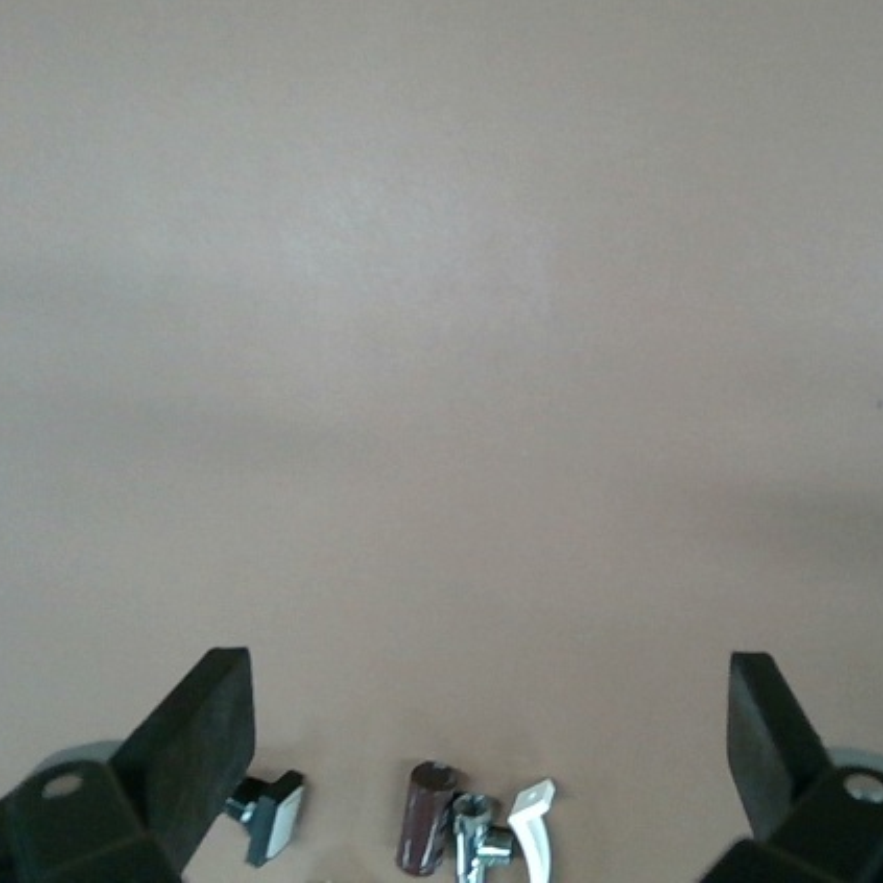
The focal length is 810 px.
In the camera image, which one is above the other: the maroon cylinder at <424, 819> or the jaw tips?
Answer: the jaw tips
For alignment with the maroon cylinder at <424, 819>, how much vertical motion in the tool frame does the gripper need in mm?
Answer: down by 232 millimeters
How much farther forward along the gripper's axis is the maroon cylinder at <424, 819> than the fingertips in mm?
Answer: 316 millimeters
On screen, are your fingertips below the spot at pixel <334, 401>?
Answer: yes
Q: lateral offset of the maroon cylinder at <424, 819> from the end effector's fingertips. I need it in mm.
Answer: left by 62 millimeters
